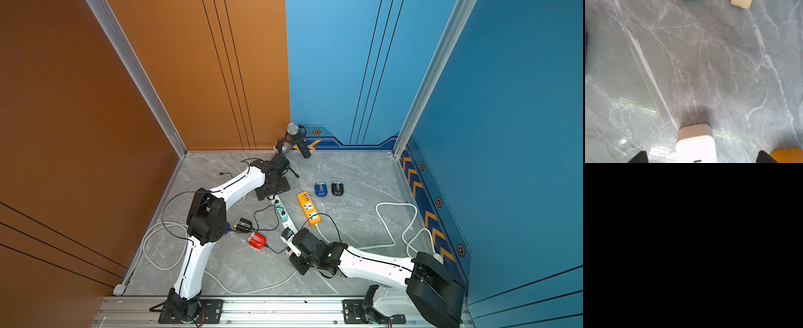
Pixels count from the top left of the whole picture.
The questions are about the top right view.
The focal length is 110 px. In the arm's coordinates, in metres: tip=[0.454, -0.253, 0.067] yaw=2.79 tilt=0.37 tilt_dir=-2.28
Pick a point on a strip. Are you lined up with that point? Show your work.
Strip: at (695, 147)
Spot straight below the gripper: (700, 144)
Gap right in the image ~ -0.005 m
Gap up in the image ~ -0.003 m
Image right, in the arm's axes = (cos(yaw), sin(yaw)) = (cos(2.79), sin(2.79)) = (-0.939, 0.344)
Image up, in the arm's axes = (-sin(yaw), cos(yaw)) = (-0.344, -0.939)
Move = gap right * image right + gap up * image up = -0.005 * (-0.939, 0.344) + (-0.003) * (-0.344, -0.939) = (0.006, 0.001) m
New position = tip + move = (0.454, -0.253) + (0.006, 0.001) = (0.460, -0.252) m
Length of the move = sqrt(0.006**2 + 0.001**2) = 0.006 m
Lined up (within 0.02 m)? 0.006 < 0.02, so yes
